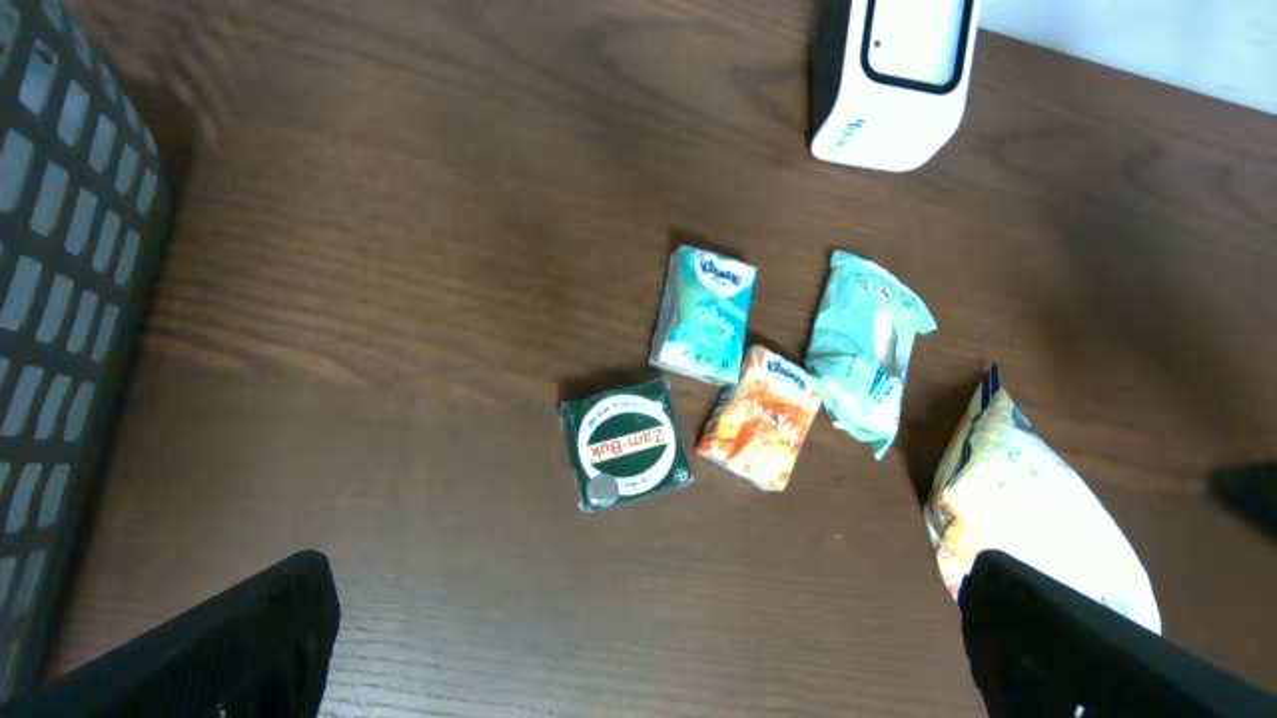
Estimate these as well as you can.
[request] Report x, y, z in cm for the tissue packet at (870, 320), relative to the camera, with axes x right, y down, z forward.
[reply] [13.9, -2.5, 39.9]
